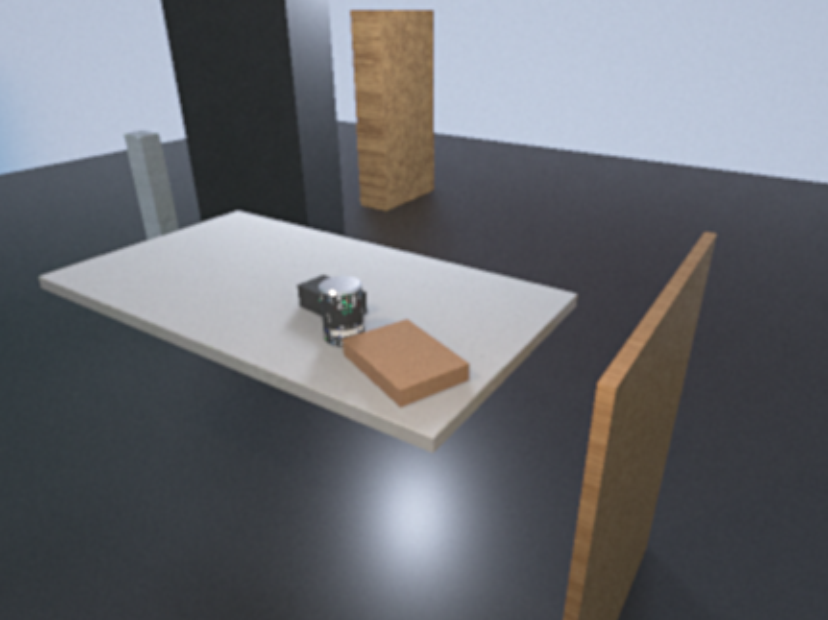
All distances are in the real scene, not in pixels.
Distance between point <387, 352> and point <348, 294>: 12.2 centimetres
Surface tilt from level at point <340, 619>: 0 degrees
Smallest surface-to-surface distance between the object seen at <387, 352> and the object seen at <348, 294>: 1.6 centimetres
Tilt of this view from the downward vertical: 63 degrees
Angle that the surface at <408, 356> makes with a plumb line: 90 degrees
